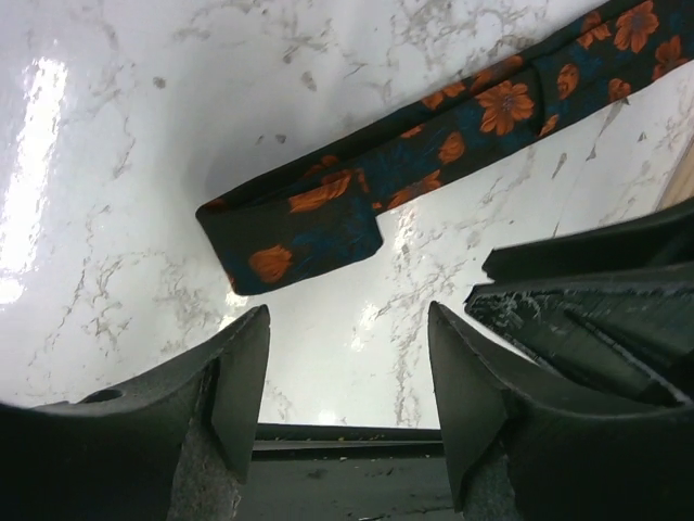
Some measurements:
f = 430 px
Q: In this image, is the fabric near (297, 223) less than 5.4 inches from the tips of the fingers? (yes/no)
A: Yes
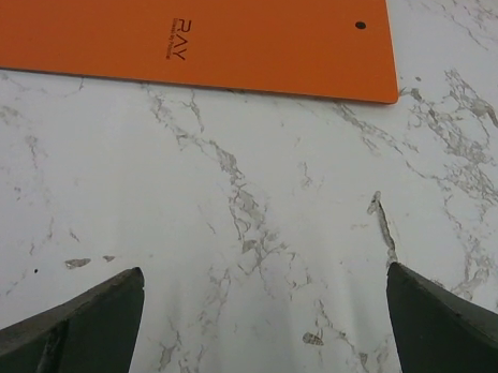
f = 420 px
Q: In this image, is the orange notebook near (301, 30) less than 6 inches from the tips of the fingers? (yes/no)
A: No
